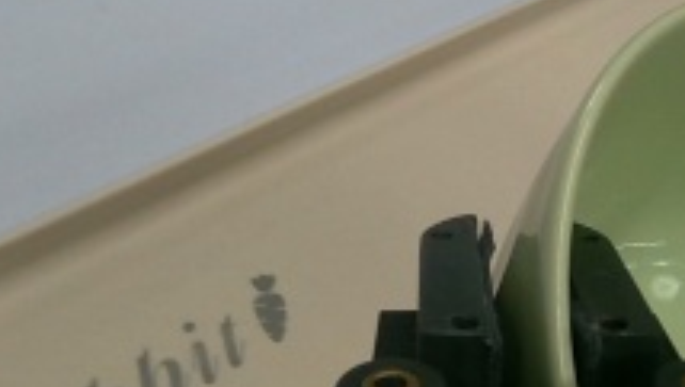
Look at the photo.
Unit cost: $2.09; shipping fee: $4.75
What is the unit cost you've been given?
It's $2.09

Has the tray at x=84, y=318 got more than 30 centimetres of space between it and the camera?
No

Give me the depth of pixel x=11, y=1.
Depth: 23.9 centimetres.

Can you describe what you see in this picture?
My black gripper fingers are on either side of the rim of a green bowl, above a beige tray-like surface with grey lettering and a small carrot-shaped print.

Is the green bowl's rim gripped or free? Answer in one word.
Gripped

